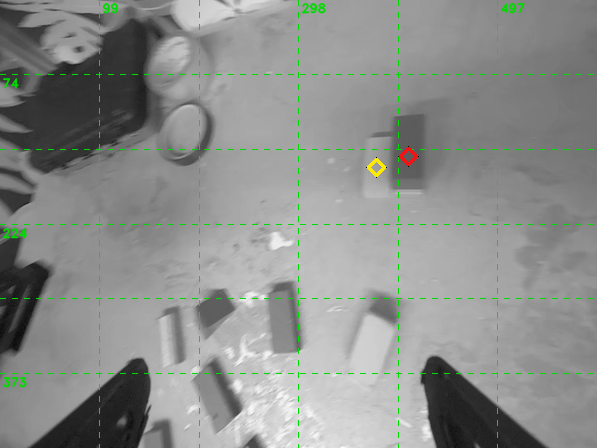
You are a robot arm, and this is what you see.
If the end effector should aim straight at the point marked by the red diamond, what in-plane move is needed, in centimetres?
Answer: 11.9 right, then 1.9 up
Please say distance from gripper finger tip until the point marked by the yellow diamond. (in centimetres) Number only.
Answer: 24.9
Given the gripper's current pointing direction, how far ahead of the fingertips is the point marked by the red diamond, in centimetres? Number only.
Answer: 19.2
